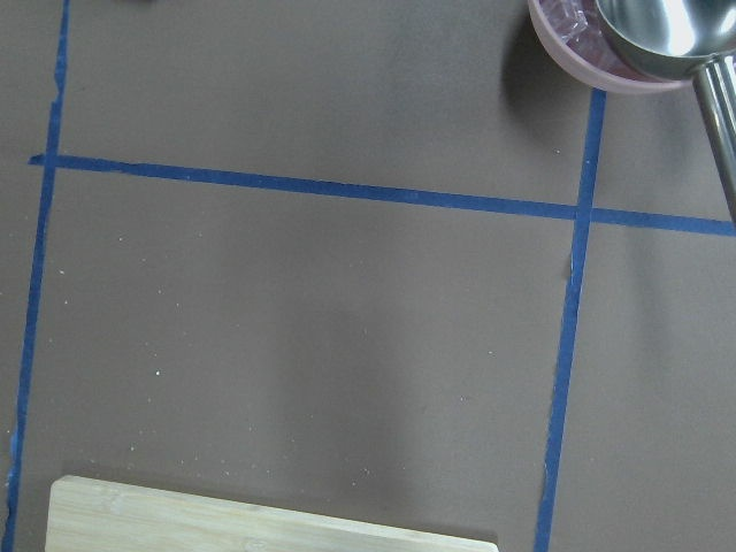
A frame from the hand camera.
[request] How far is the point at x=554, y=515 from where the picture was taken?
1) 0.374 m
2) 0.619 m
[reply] 1) 0.374 m
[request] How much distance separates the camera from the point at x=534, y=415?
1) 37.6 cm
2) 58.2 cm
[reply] 1) 37.6 cm
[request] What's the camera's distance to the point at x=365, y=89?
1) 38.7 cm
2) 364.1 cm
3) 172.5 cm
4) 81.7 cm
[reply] 1) 38.7 cm
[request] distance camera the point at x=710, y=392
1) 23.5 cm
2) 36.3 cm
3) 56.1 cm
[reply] 2) 36.3 cm
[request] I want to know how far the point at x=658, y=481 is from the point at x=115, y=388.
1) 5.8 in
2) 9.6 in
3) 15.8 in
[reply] 3) 15.8 in
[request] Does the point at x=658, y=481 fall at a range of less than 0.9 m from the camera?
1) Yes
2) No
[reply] 1) Yes
